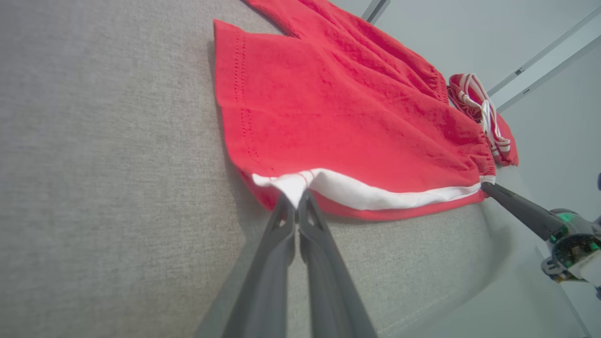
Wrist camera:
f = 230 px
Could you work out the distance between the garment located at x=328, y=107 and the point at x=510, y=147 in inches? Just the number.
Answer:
15.7
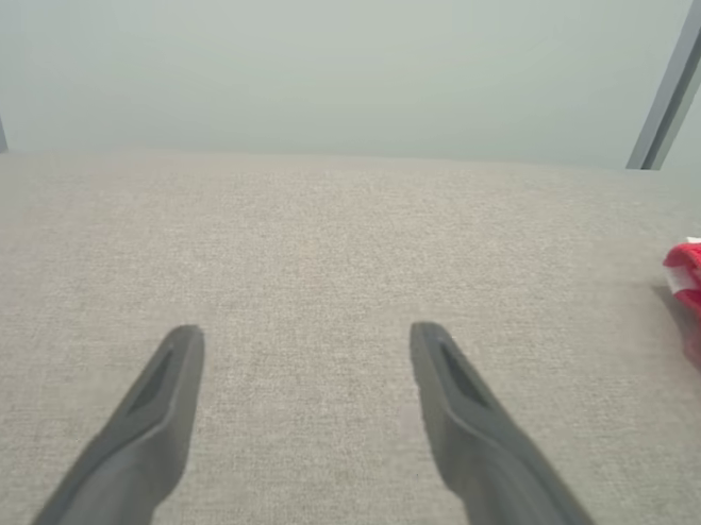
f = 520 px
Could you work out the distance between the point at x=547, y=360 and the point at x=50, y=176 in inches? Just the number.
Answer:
14.3
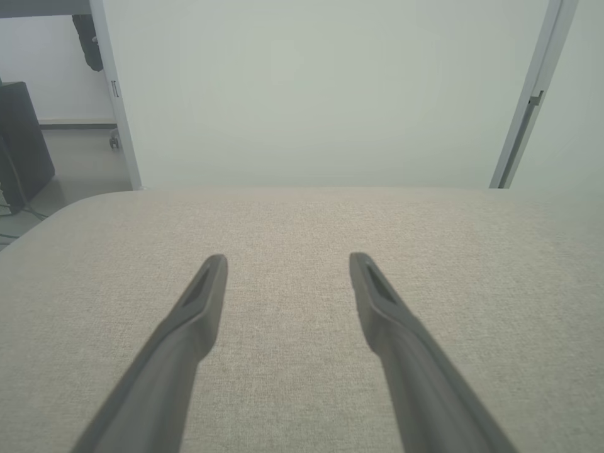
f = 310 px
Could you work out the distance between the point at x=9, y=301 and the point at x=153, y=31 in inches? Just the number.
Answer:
21.0
